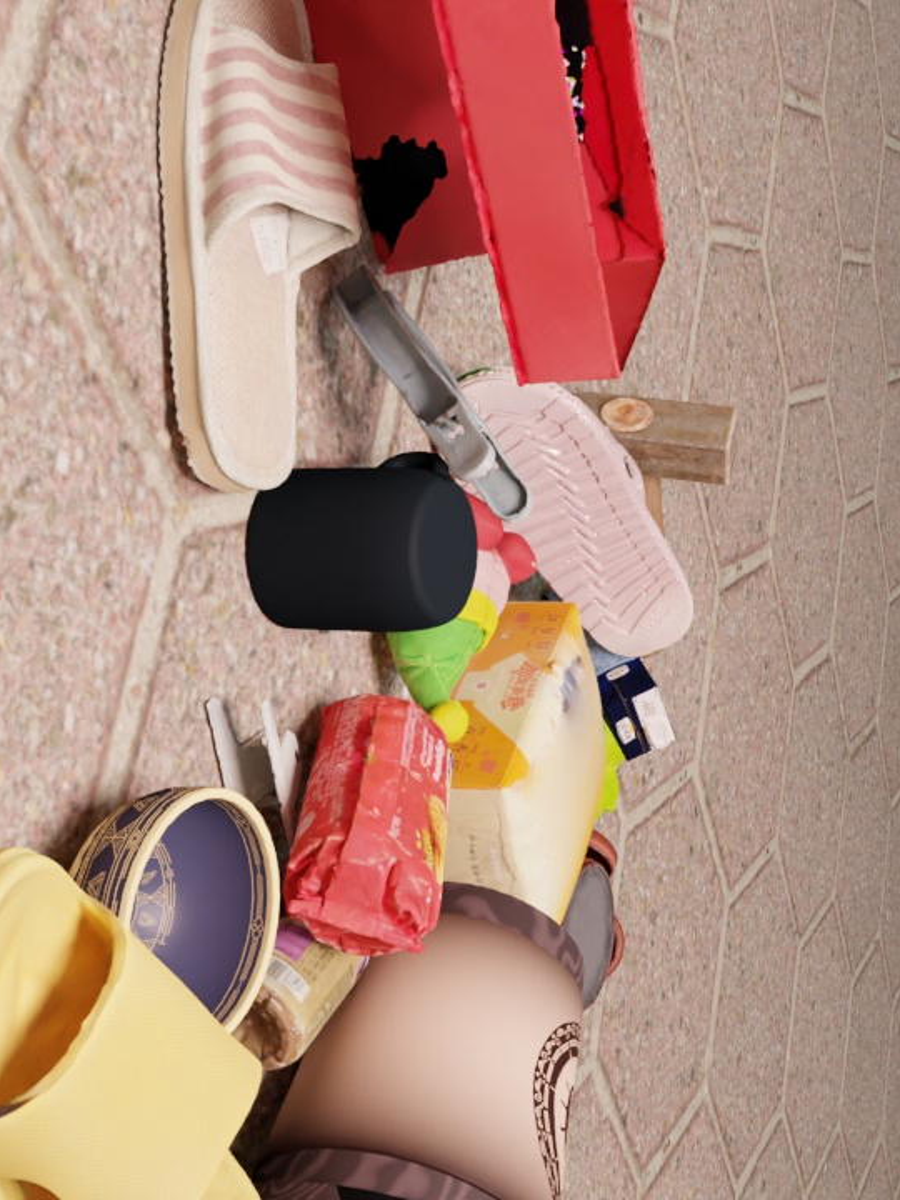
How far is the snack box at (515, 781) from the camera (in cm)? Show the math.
Endpoints: (556, 601), (537, 910)
Physical size ≈ 19.5 cm
Apparent size = √((556 − 537)² + (910 − 601)²) = 310 px
Focal length ≈ 1530 px
Distance from the camera = focal length × physical size / apparent size = 1530 × 19.5 / 310 = 96.2 cm
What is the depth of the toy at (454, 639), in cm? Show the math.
Endpoints: (497, 516), (417, 703)
Physical size ≈ 11.7 cm
Apparent size = √((497 − 417)² + (703 − 516)²) = 203 px
Distance from the camera = focal length × physical size / apparent size = 1530 × 11.7 / 203 = 88.2 cm
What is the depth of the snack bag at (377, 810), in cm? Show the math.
Endpoints: (404, 699), (347, 952)
Physical size ≈ 13.2 cm
Apparent size = √((404 − 347)² + (952 − 699)²) = 259 px
Distance from the camera = focal length × physical size / apparent size = 1530 × 13.2 / 259 = 78.0 cm
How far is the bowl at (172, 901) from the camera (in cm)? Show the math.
Endpoints: (93, 830), (258, 990)
Physical size ≈ 10.0 cm
Apparent size = √((258 − 93)² + (990 − 830)²) = 230 px
Distance from the camera = focal length × physical size / apparent size = 1530 × 10.0 / 230 = 66.5 cm
